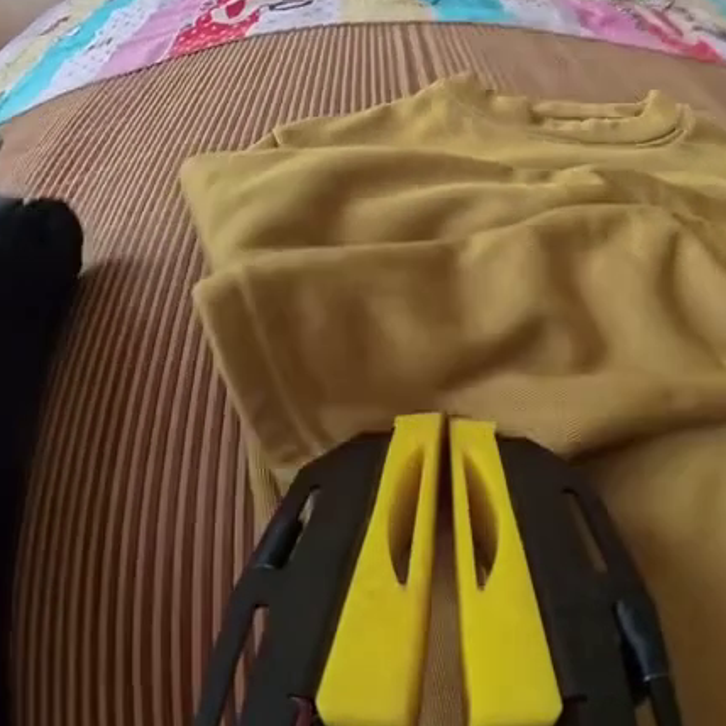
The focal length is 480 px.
camera depth of the spot at column 621, row 454 = 6.8 inches
the spot at column 158, row 166 depth (from camera) = 13.2 inches
distance from camera to the spot at column 190, row 46 = 19.8 inches
range to the spot at column 148, row 647 = 6.0 inches
the spot at column 638, row 479 distance to camera = 6.5 inches
the spot at column 693, row 420 z-depth = 6.8 inches
Euclidean distance the spot at column 158, row 166 to the spot at column 693, row 420 = 14.9 inches
the spot at column 638, row 393 z-depth = 6.6 inches
